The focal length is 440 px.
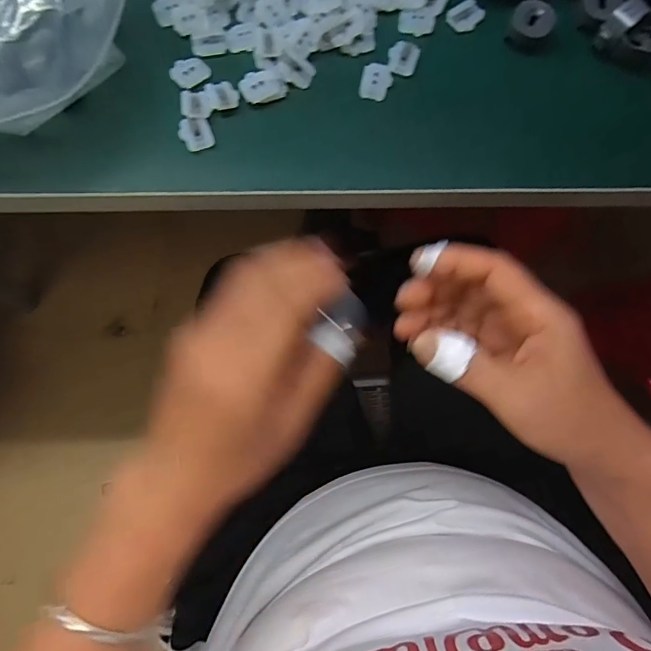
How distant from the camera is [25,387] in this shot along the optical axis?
41.71 inches

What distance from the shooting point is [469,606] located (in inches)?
10.50

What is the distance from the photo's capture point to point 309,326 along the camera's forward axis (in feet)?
0.729

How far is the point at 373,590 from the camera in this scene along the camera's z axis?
0.288m

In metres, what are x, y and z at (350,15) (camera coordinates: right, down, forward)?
(0.015, -0.190, 0.270)

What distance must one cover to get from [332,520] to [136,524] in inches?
7.47

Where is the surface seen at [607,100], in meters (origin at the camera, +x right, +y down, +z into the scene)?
(0.185, -0.147, 0.289)

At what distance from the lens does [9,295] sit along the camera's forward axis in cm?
99.0

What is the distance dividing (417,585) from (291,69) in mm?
333

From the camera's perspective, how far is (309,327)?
222mm

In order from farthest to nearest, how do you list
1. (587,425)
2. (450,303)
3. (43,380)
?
1. (43,380)
2. (450,303)
3. (587,425)

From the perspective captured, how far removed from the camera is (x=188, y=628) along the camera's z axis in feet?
1.293

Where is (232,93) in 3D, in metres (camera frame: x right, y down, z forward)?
(-0.056, -0.140, 0.267)

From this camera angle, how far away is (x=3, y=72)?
23.9 centimetres

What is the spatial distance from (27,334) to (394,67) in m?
1.084

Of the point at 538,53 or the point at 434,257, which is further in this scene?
the point at 538,53

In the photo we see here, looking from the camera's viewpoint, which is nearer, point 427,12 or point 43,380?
point 427,12

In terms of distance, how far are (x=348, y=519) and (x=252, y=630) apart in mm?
103

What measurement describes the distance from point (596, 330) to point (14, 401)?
128.6 cm

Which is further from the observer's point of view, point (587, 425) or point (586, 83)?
point (586, 83)

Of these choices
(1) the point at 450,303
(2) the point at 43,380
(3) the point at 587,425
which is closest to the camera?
(3) the point at 587,425

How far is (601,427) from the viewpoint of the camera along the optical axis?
0.229m

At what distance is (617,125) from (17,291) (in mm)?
1141
